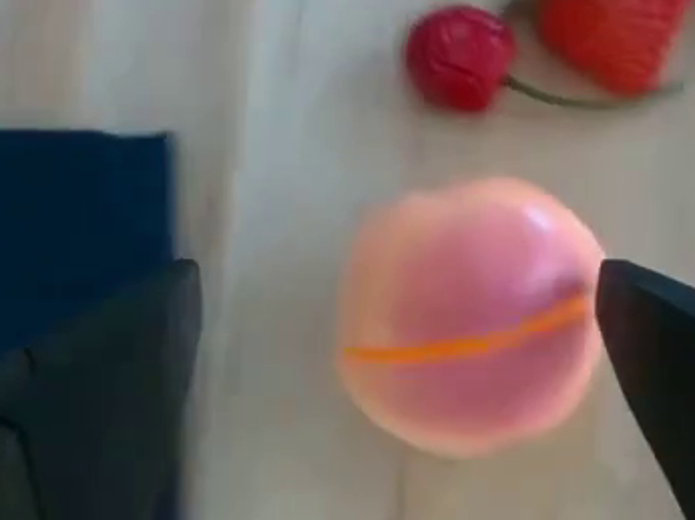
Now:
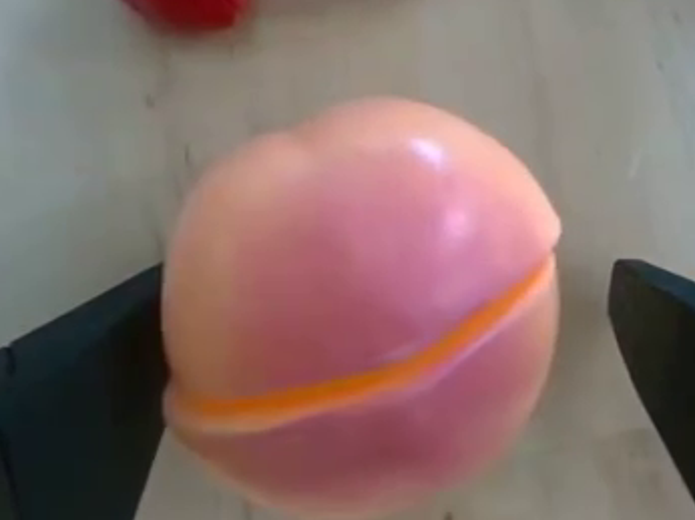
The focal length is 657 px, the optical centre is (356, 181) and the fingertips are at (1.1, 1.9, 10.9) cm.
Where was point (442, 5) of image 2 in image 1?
[630, 134]
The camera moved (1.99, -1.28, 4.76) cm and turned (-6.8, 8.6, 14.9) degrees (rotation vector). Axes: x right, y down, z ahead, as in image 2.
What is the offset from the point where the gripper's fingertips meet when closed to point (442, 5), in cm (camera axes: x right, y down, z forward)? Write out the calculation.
Same point in image 1: (630, 134)
Lens distortion: small
Corrected for the turn = (630, 134) rotated by (6.8, -8.6, -14.9) degrees = (495, 4)
Shift in x = 495 - 442 = 53 px
Pixels from centre = 495 - 356 = 139 px
Depth = (focal length × move right - pixels from centre × move ahead) / shift = (657 × 1.99 - 139 × 4.76) / 53 = (1307.43 - 661.64) / 53 = 645.79 / 53 = 12.2 cm
Right of the camera = (x - centre x) × depth / focal length = (442 - 356) × 12.2 / 657 = 1.6 cm
Down from the camera = (y - centre y) × depth / focal length = (5 - 181) × 12.2 / 657 = -3.3 cm
Offset = (right, down, depth) - fingertips = (1.6, -3.3, 12.2) - (1.1, 1.9, 10.9) = (0.5, -5.2, 1.3) cm
Is that point where the fingertips would close? no
